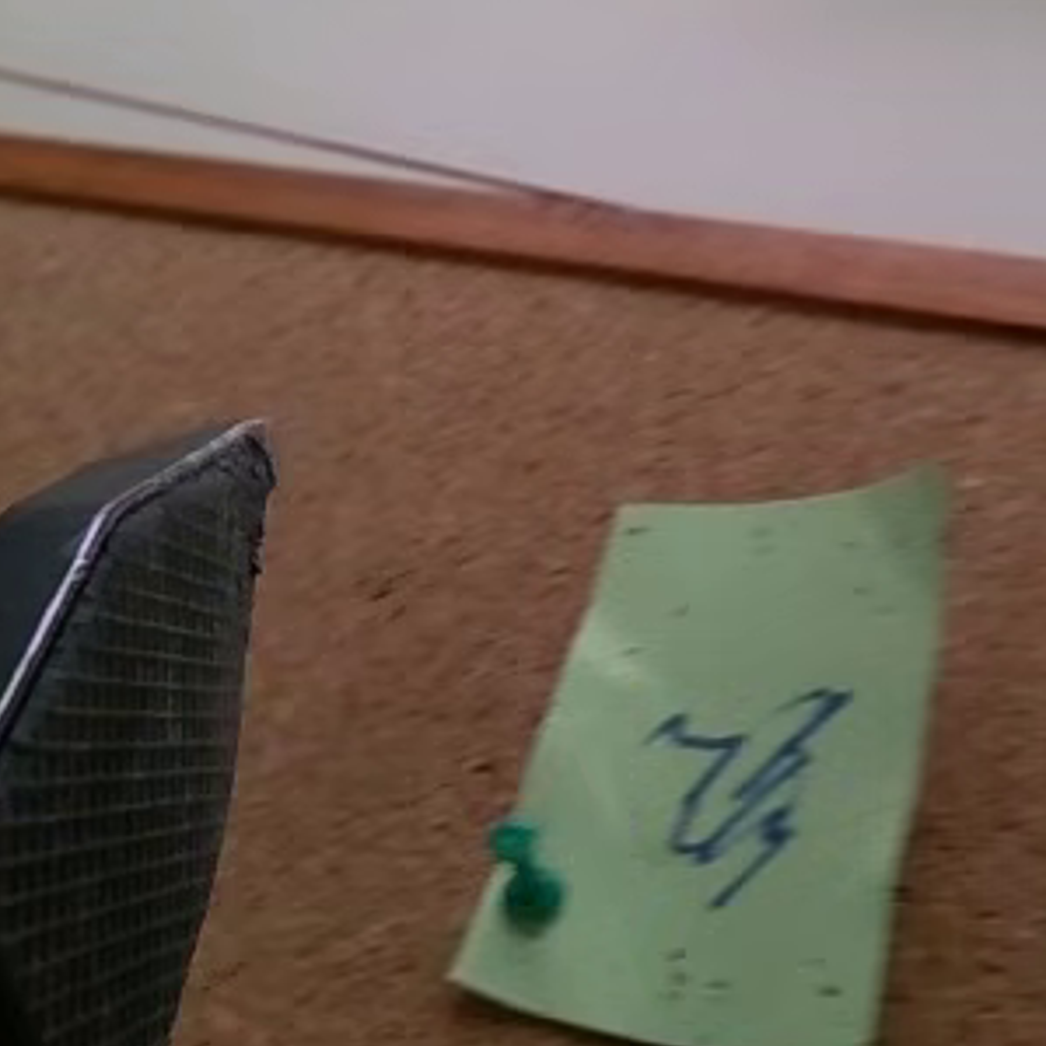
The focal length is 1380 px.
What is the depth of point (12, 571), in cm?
7.2
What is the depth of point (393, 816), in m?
0.174
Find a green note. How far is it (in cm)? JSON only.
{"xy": [739, 767], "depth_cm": 17.3}
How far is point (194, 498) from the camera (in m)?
0.086
